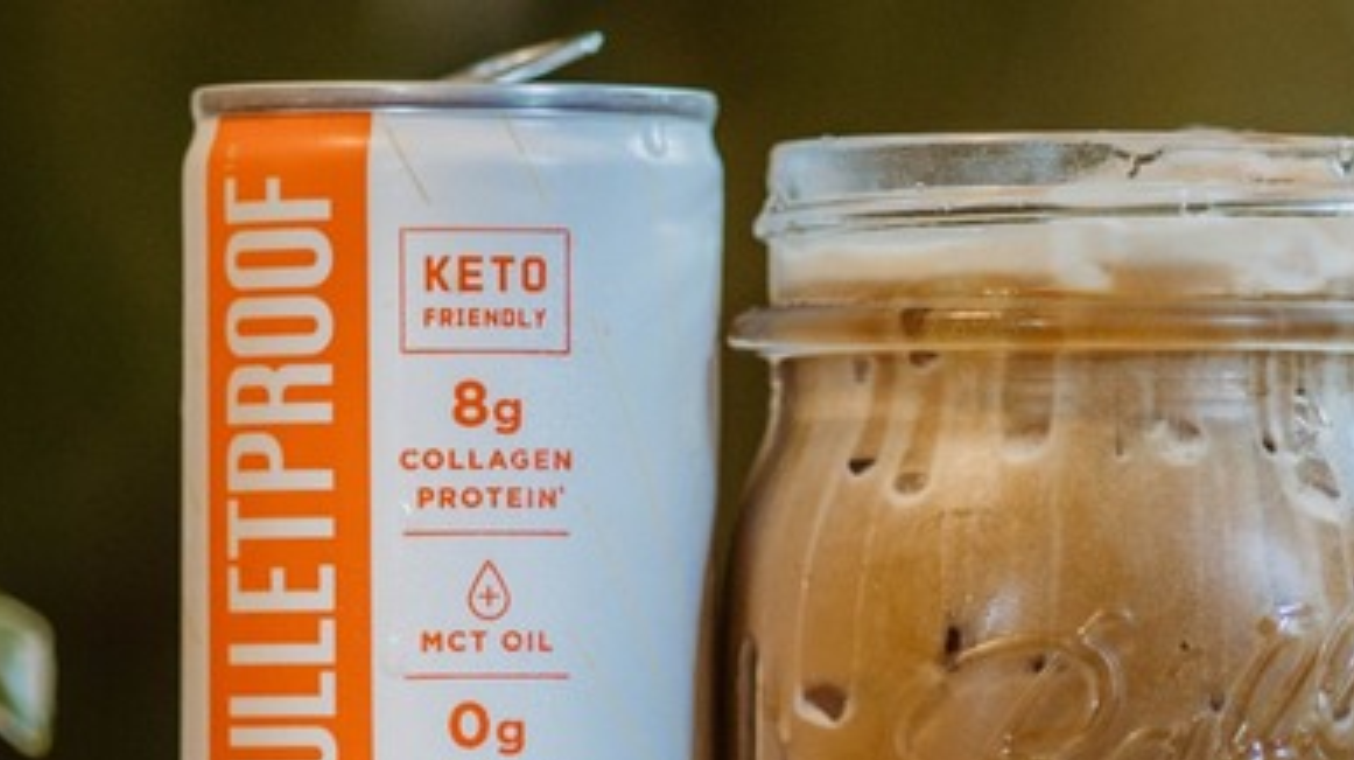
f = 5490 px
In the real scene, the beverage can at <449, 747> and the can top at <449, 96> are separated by 2.5 inches, point to point.
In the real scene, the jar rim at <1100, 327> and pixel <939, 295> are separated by 0.7 inches, point to point.
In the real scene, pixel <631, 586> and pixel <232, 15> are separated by 14.5 inches, point to point.
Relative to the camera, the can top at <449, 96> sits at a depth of 21.5 inches.
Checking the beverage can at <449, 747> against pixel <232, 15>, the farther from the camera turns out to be pixel <232, 15>.
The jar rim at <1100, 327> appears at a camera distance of 21.5 inches.
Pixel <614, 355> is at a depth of 21.7 inches.
